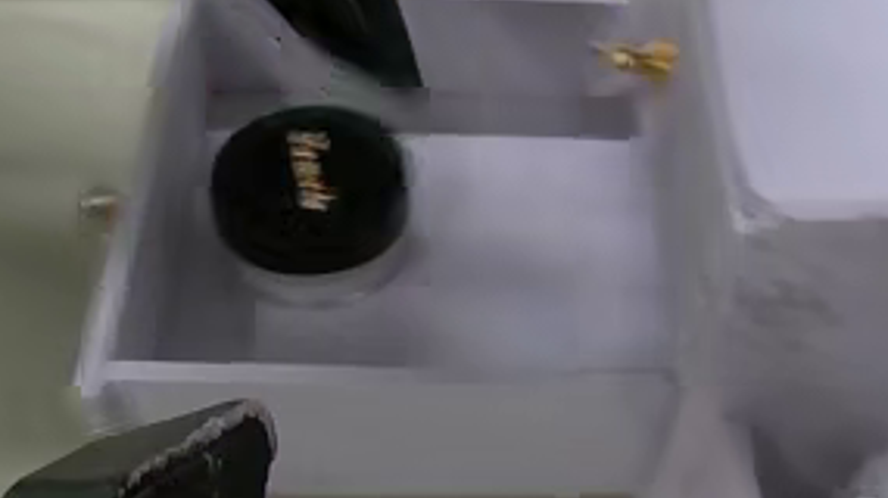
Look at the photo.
1. What gripper opening do I need for the round black compact near (313, 178)? I need it in cm. Leave out the unit.
5
